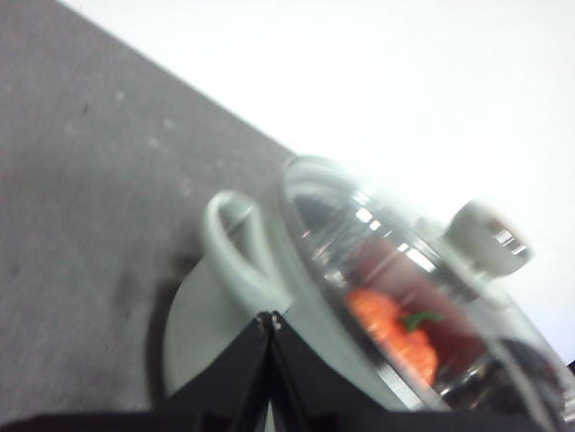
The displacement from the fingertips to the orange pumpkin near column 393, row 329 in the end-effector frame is 86 millimetres to the right, 95 millimetres down and 149 millimetres forward.
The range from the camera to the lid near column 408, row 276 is 336 millimetres.
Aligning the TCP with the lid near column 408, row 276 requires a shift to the right.
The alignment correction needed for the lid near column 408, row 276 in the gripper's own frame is 106 millimetres to the right and 74 millimetres down.
